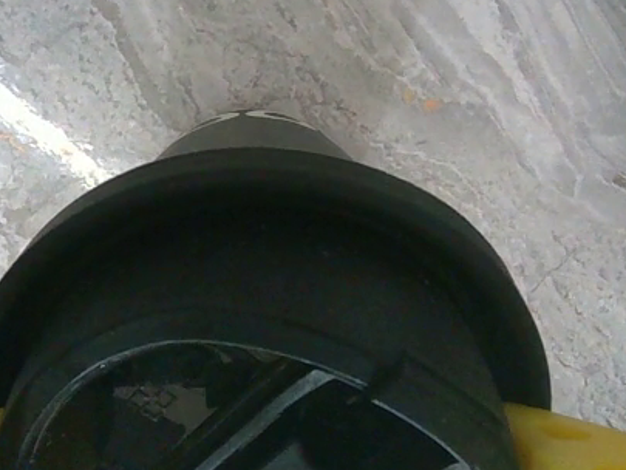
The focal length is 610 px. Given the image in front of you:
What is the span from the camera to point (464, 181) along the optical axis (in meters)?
0.20

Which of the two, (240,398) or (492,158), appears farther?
(492,158)

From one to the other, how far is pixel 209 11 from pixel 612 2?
4.55 inches

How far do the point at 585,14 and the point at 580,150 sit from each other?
41 millimetres

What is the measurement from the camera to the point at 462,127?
18.9 centimetres

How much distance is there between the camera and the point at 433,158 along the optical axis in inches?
7.58

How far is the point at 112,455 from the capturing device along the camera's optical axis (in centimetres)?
8.4

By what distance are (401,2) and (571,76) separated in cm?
5.6

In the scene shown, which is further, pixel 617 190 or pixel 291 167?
pixel 617 190

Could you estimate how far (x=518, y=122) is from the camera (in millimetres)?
191

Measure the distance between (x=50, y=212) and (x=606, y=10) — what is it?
17.9 cm

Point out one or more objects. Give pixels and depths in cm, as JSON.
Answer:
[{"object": "black lid", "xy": [257, 299], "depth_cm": 7.4}]

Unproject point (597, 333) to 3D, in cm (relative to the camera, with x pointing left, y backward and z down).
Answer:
(-9.8, -22.3, 3.4)

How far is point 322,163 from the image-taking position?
0.288 feet

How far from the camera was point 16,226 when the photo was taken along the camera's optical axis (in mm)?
188

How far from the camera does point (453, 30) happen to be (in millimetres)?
178

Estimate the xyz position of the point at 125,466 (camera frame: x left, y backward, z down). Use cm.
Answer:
(2.7, -8.5, 3.3)

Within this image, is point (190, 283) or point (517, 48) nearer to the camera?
point (190, 283)
